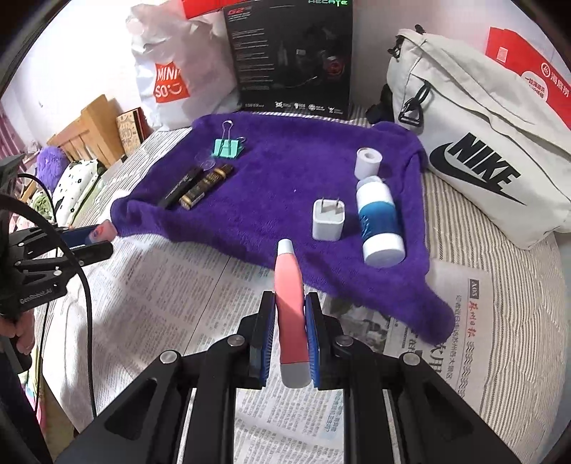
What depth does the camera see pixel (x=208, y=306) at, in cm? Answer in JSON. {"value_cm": 18.4}
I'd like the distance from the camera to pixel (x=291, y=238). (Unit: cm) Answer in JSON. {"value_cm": 20.9}
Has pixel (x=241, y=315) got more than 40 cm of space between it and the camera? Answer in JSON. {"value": false}
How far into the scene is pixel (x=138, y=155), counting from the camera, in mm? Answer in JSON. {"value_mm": 353}
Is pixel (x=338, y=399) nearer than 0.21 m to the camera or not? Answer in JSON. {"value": true}
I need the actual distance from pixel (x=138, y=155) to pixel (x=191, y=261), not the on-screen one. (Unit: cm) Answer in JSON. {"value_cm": 32.9}
